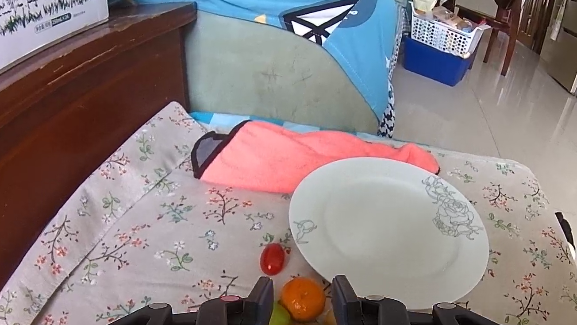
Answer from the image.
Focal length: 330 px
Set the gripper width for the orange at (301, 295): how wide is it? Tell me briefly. Somewhere near 3.0 cm.
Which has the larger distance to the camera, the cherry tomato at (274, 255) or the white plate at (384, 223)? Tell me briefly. It would be the white plate.
